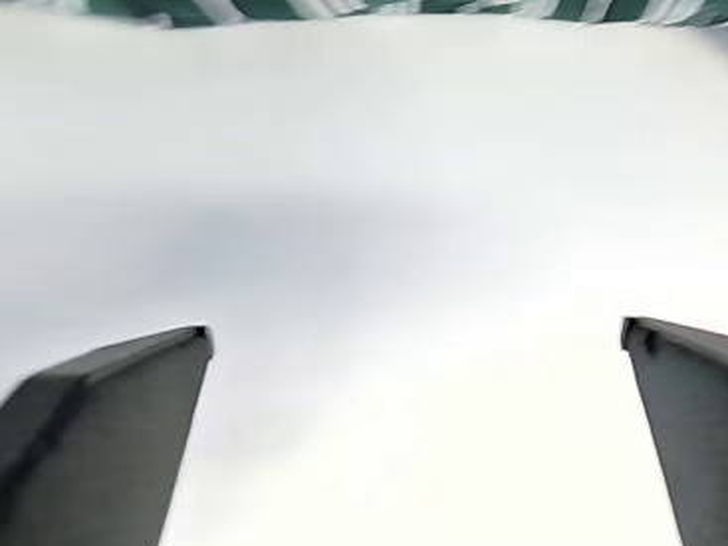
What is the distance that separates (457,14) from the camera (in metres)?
0.165

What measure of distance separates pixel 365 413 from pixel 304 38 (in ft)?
0.329

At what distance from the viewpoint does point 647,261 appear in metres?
0.177

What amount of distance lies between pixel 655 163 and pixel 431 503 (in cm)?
12.2

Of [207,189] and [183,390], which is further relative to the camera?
[207,189]

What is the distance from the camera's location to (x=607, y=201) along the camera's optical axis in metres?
0.175

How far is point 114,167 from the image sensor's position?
15.4 centimetres

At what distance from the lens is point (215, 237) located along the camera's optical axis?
15.7 cm

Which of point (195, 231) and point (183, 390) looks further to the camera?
point (195, 231)

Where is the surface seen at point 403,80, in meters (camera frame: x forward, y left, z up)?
(0.163, -0.011, 0.052)

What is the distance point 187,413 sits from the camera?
0.338ft

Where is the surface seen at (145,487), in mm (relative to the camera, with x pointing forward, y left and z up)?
(87, 29, -29)

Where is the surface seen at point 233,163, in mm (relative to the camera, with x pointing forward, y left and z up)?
(157, 33, 28)

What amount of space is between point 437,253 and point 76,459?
11.4 centimetres

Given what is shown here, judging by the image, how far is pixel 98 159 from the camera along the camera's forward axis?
0.153 meters

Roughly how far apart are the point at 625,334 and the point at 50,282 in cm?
13.0

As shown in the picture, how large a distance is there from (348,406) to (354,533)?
34 mm

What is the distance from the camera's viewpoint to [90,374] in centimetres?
7.5

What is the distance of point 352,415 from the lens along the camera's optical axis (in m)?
0.164

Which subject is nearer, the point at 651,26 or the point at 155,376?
the point at 155,376

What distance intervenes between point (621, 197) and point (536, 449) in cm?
8.0
